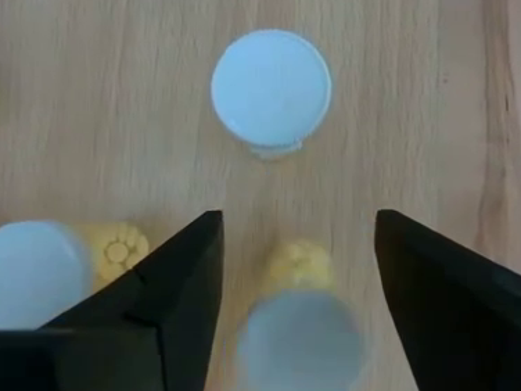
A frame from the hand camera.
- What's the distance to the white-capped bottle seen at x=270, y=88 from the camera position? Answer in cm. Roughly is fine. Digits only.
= 10
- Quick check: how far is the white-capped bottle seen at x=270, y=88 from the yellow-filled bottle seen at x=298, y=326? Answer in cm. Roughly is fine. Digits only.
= 5
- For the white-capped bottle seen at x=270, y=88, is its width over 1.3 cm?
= yes
